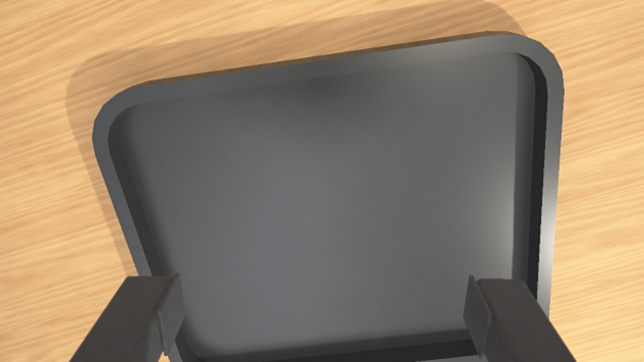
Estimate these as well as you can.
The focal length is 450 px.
In this picture, how far from the camera is the tray seen at (341,195)? In cm, please. Answer in JSON.

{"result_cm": 22.0}

Tell me the distance between the tray seen at (341,195) and the surface at (20,336). In cm, please. Answer in JSON.

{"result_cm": 20.3}

Along the viewing direction, how far away is the surface at (642,315)? In cm, please. Answer in JSON.

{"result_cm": 25.2}

